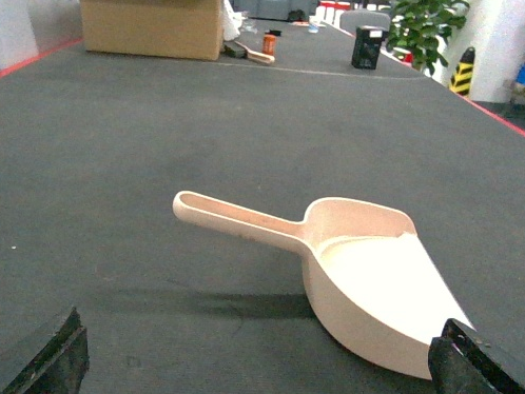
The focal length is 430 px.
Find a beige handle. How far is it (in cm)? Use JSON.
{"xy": [195, 209], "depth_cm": 36.7}
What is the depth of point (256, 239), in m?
0.383
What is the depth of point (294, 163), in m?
0.739
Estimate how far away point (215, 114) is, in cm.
94.0
